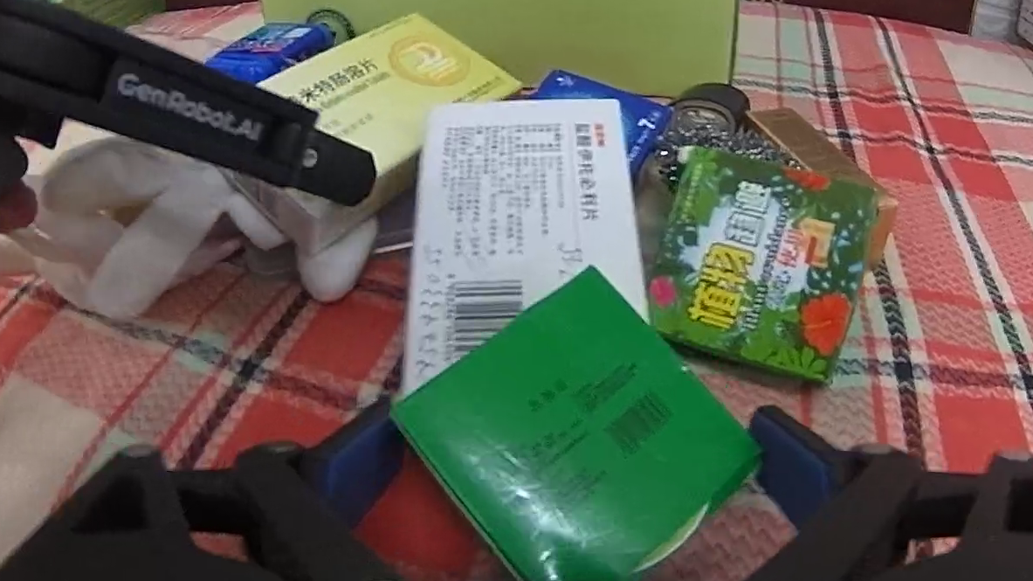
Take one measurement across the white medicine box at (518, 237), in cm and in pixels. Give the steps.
Actual size ~ 6.4 cm
Endpoints: (412, 251), (636, 223)
Size in pixels = sqrt((636 - 412)**2 + (251 - 223)**2) = 226 px
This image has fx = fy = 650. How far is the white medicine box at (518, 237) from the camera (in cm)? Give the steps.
Depth = focal length * actual size / size in pixels = 650 * 6.4 / 226 = 18.4 cm
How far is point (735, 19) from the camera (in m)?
0.302
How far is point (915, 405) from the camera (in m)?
0.173
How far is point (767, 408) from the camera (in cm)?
12.3
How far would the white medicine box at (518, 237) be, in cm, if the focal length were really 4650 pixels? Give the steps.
Depth = focal length * actual size / size in pixels = 4650 * 6.4 / 226 = 131.7 cm
